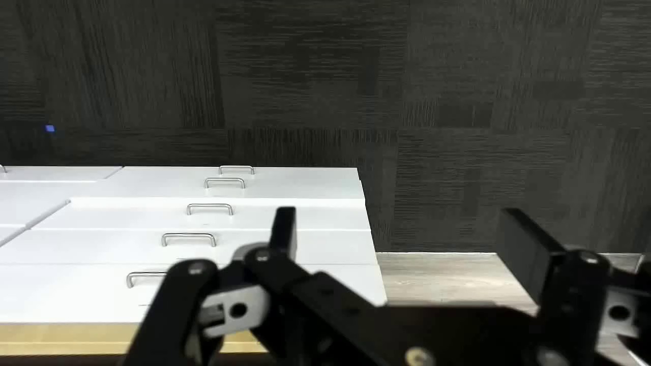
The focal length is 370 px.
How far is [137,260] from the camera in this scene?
2.410 ft

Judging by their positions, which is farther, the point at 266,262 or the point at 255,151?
the point at 255,151

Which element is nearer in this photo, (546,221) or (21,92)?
(21,92)

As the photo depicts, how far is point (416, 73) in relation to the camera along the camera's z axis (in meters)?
1.285

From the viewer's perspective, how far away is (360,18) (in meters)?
1.208

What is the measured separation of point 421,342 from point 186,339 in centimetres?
5.1

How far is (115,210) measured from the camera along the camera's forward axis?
954mm

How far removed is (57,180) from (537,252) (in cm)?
136.6

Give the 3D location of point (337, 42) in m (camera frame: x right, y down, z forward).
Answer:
(0.032, -0.469, 1.237)

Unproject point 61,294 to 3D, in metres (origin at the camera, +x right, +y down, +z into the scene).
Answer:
(-0.451, 0.186, 0.632)

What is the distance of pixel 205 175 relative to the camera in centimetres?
120.3

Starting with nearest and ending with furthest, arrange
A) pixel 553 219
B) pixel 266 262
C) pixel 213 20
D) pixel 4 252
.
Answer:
pixel 266 262 < pixel 4 252 < pixel 213 20 < pixel 553 219

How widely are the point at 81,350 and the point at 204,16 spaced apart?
3.352 feet

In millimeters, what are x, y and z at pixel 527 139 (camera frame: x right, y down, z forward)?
(741, -168, 1388)

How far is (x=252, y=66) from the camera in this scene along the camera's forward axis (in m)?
1.261

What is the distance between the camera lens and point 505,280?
163.8 centimetres

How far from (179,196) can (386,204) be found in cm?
79.2

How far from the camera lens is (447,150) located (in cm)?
140.3

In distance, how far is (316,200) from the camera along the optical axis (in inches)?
40.48

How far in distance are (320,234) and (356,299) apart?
0.770m

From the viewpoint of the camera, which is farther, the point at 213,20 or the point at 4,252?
the point at 213,20

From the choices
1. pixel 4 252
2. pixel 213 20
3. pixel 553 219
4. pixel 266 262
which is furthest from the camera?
pixel 553 219

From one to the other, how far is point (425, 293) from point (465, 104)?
32.71 inches
